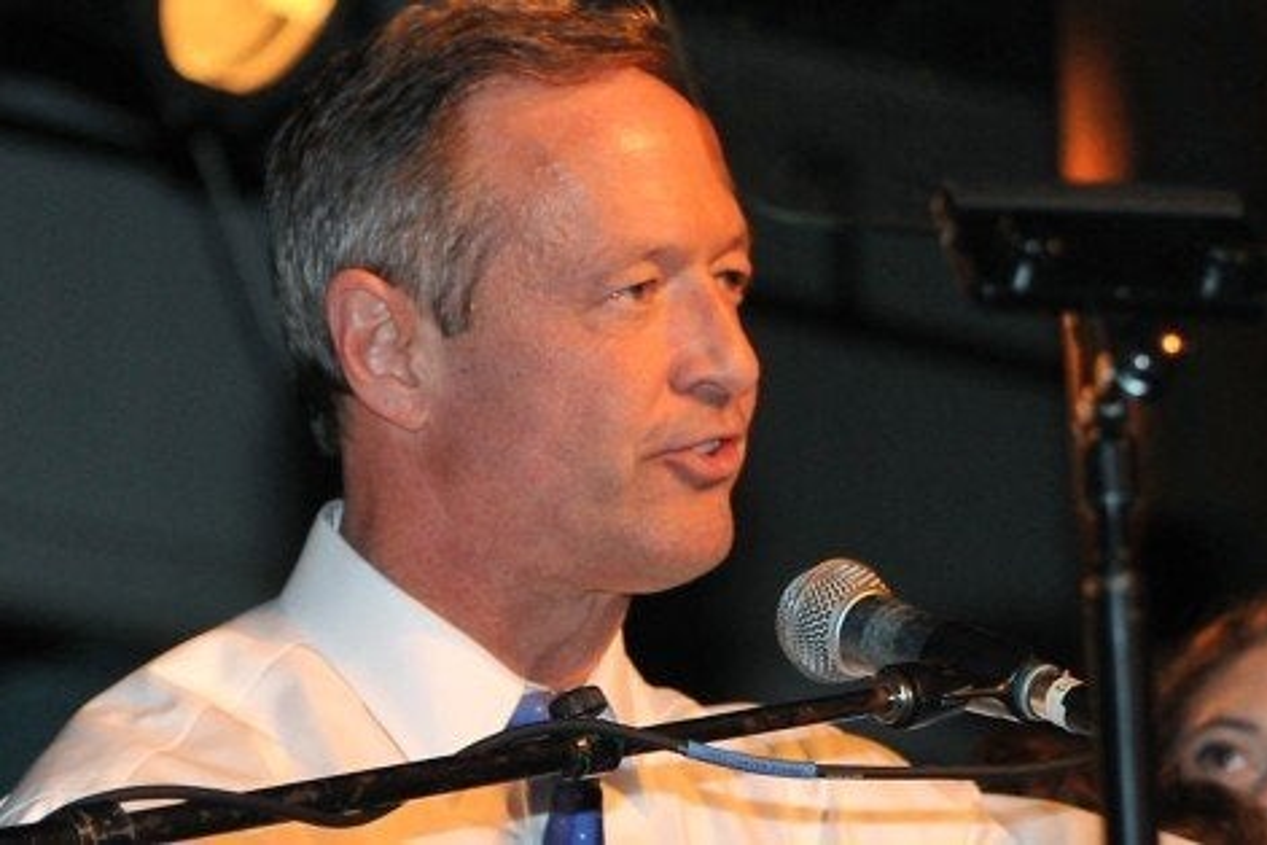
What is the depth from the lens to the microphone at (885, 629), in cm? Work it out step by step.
Edges: (774, 625), (1088, 687)
True size across the line of sight ≈ 20.4 cm
Size in pixels = √((1088 − 774)² + (687 − 625)²) = 320 px
Focal length ≈ 6890 px
Distance from the camera = focal length × true size / size in pixels = 6890 × 20.4 / 320 = 439.2 cm
